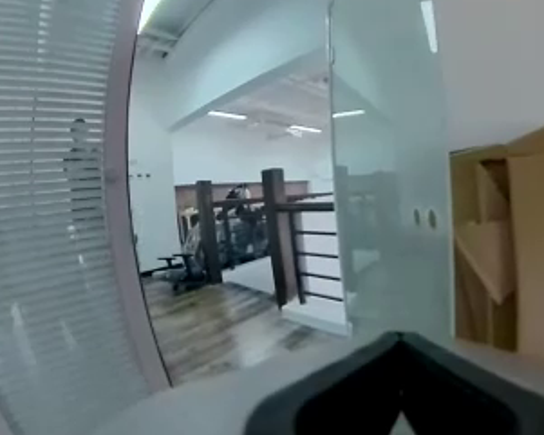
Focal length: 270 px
How far would I have to move to get from the surface at [499, 87] to the surface at [203, 49] in a straight line?
A) 314.8 centimetres
B) 687.2 centimetres
=> A
I'm trying to tell which is farther from the camera, the surface at [528, 37] or the surface at [244, 215].
A) the surface at [244, 215]
B) the surface at [528, 37]
=> A
is the surface at [499, 87] more distant from the lens than the surface at [203, 49]
A) Yes
B) No
=> B
Tell me the distance from the viewpoint to the surface at [272, 64].
A) 211.8 centimetres
B) 109.3 centimetres
=> A
Guess how far the surface at [463, 139] is from the lens.
A) 45.8 centimetres
B) 91.8 centimetres
C) 184.4 centimetres
D) 370.1 centimetres
=> B
Give me the depth of the surface at [461, 143].
A) 92.7 centimetres
B) 173.7 centimetres
=> A
